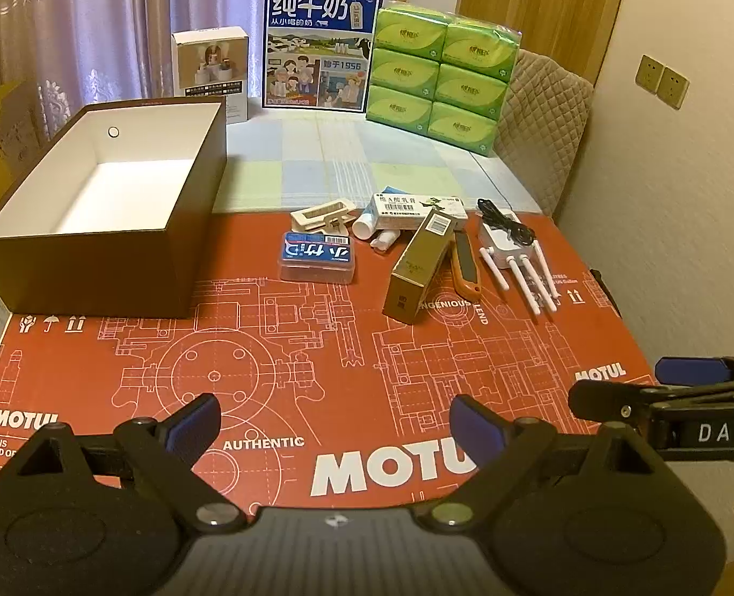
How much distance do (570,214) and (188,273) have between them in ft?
3.904

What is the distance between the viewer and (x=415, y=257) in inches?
16.53

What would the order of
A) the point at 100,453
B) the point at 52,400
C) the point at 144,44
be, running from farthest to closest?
the point at 144,44, the point at 52,400, the point at 100,453

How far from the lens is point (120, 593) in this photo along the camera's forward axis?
0.035 metres

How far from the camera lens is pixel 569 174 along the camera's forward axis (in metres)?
1.140

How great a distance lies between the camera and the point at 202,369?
0.343 meters

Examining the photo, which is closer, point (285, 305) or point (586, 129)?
point (285, 305)

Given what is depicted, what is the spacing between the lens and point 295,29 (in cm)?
65.6

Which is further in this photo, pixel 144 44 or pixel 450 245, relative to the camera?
pixel 144 44

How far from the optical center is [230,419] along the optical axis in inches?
12.44

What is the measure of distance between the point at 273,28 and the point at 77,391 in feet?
2.376

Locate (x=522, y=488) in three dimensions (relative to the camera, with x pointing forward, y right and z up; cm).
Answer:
(6.9, 3.2, -3.8)

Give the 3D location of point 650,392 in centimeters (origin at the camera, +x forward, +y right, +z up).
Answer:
(12.6, 11.3, -3.7)

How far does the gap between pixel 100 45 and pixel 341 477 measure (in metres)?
1.849

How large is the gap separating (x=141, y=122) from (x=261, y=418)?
52.1 cm

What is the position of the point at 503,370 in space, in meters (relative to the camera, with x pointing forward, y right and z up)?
(0.408, 0.148, -0.077)

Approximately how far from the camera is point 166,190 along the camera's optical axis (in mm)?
538

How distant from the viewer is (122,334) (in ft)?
1.136

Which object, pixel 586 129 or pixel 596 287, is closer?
pixel 596 287

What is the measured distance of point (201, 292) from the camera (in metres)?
0.408

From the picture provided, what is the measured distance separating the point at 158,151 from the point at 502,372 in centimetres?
61.8

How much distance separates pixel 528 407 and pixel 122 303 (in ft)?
1.401

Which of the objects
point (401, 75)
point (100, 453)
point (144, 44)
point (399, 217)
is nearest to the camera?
point (100, 453)
